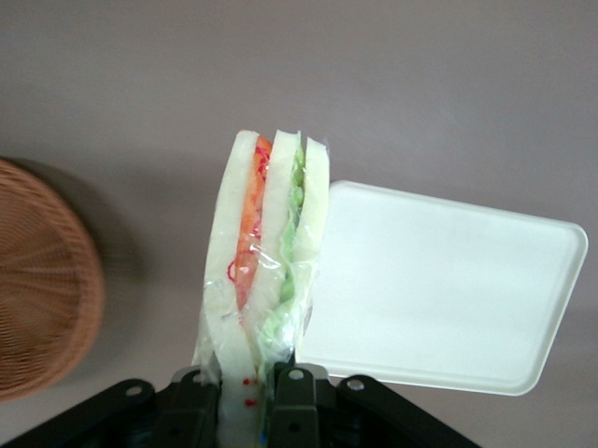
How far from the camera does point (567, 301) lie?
50.6 cm

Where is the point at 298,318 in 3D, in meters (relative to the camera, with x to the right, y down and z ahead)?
(-0.001, 0.032, 0.129)

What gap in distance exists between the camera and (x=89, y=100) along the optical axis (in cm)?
40.1

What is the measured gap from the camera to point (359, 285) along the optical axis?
18.67 inches

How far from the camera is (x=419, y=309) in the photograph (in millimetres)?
489

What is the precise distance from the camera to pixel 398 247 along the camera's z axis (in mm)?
467

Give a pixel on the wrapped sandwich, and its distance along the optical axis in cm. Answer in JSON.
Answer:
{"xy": [266, 271], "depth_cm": 12.6}

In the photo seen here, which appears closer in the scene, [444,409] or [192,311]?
[192,311]

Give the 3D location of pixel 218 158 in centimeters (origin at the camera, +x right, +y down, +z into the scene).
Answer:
(-9.8, -8.3, 42.7)

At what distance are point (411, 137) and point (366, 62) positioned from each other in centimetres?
10.3

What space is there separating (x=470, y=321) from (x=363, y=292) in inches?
6.30

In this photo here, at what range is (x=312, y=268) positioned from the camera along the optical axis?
0.14m

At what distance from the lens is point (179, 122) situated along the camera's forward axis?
1.359 feet

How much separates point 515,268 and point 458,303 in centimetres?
9.0

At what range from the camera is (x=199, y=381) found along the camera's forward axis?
0.11 metres

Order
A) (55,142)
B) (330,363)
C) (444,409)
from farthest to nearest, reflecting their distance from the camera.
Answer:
(444,409), (330,363), (55,142)

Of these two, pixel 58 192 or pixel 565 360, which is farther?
pixel 565 360

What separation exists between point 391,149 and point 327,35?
15.0 centimetres
